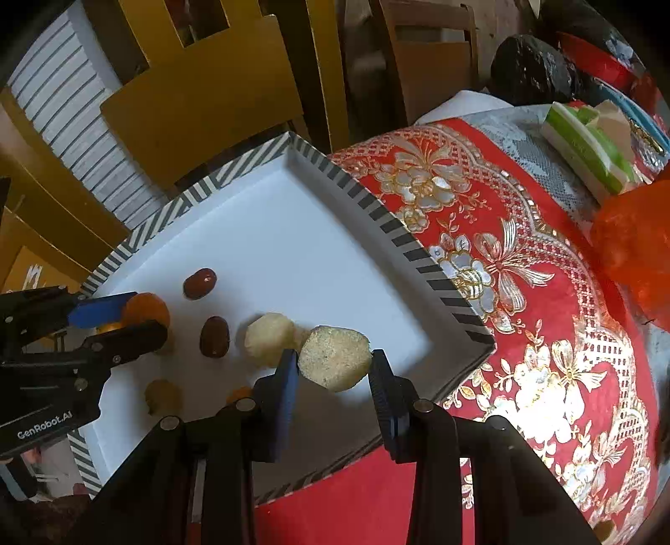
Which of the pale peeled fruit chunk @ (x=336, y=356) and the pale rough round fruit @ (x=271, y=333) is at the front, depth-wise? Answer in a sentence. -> Depth-wise, of the pale peeled fruit chunk @ (x=336, y=356) and the pale rough round fruit @ (x=271, y=333), the nearer is the pale peeled fruit chunk.
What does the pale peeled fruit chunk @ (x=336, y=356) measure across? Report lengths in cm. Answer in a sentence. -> The breadth of the pale peeled fruit chunk @ (x=336, y=356) is about 3.1 cm.
